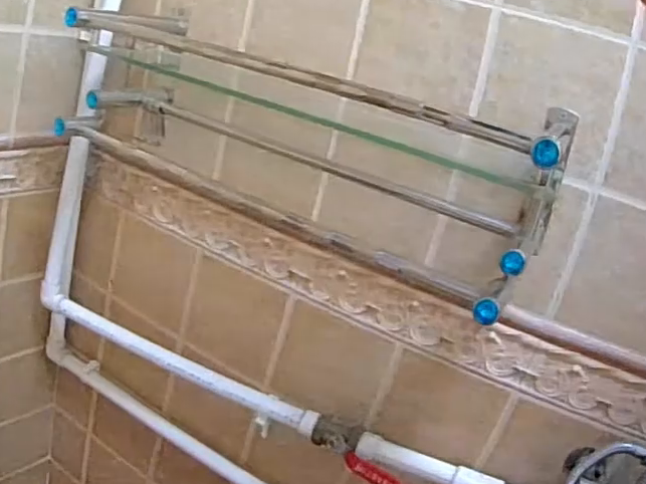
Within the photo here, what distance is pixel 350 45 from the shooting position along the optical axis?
0.680m

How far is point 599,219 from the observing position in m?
0.599

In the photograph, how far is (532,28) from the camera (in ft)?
1.943

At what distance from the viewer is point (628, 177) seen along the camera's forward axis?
1.885ft

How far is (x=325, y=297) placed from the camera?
2.486 feet

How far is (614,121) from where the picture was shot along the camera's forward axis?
22.49 inches

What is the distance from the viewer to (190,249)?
836mm

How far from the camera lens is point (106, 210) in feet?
2.945

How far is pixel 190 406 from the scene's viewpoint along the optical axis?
90.2 centimetres
